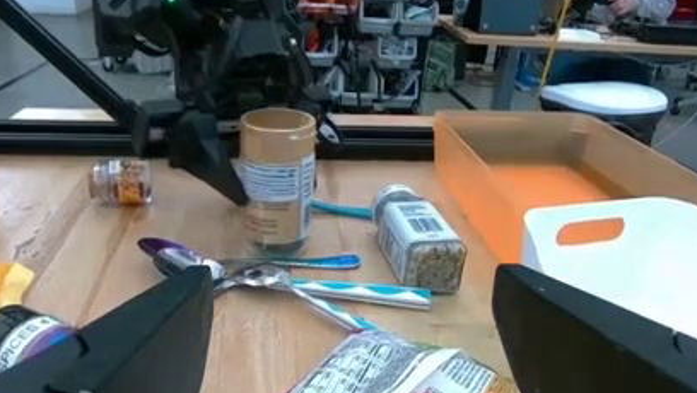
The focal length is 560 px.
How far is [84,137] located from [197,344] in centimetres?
59.4

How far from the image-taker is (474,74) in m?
4.07

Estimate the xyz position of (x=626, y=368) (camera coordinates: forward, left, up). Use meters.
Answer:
(0.073, -0.035, -0.022)

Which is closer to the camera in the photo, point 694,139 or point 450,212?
point 450,212

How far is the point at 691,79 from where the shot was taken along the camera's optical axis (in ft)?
12.26

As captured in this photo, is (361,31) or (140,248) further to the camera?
(361,31)

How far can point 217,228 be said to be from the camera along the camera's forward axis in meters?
0.48

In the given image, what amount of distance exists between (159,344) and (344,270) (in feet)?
1.20

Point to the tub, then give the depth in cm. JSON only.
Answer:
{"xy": [281, 175], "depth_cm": 41.2}

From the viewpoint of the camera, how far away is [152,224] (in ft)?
1.57

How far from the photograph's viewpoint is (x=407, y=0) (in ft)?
6.92

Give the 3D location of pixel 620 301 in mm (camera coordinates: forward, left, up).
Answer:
(407, -191, -74)

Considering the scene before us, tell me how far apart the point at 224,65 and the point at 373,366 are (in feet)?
0.92

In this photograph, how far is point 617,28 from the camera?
7.868 feet

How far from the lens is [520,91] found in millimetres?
2795

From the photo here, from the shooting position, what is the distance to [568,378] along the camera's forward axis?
0.09 metres

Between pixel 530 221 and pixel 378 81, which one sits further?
pixel 378 81

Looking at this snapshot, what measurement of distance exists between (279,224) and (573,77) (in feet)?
7.61
